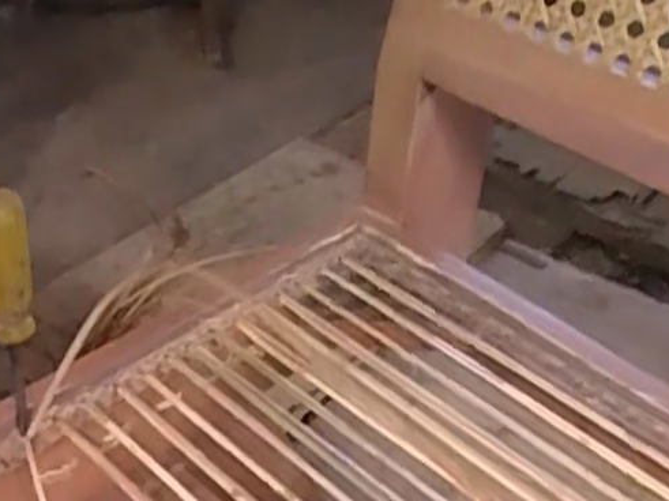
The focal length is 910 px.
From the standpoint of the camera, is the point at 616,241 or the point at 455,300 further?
the point at 616,241

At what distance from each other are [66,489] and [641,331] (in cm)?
90.4

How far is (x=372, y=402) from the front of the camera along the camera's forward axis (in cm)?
47.5

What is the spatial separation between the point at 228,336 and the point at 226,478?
9.9cm

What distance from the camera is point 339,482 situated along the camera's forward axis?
1.407ft

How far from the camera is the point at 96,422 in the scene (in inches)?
17.63

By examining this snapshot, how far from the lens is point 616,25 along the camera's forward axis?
1.432 ft

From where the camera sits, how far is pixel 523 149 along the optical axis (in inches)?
54.82

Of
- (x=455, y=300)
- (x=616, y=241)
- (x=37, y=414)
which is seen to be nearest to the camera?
(x=37, y=414)

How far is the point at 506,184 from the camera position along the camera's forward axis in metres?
1.422

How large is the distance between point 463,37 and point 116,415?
271 millimetres

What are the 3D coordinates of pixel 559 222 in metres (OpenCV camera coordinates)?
(0.338, -0.042, 1.360)

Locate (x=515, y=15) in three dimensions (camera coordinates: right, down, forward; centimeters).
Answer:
(9.4, -12.2, 47.0)

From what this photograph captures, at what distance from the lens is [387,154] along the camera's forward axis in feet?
1.854

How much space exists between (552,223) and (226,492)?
41.13 inches

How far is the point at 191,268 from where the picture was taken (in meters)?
1.177

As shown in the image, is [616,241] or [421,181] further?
[616,241]

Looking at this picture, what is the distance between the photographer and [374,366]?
0.492 m

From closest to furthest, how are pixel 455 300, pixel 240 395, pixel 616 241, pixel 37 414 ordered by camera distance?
pixel 37 414 < pixel 240 395 < pixel 455 300 < pixel 616 241

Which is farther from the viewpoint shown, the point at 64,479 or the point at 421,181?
the point at 421,181

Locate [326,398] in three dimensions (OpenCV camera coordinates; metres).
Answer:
(-0.004, 0.077, 0.472)

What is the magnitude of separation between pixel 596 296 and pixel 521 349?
0.804 metres

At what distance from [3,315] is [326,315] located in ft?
0.620
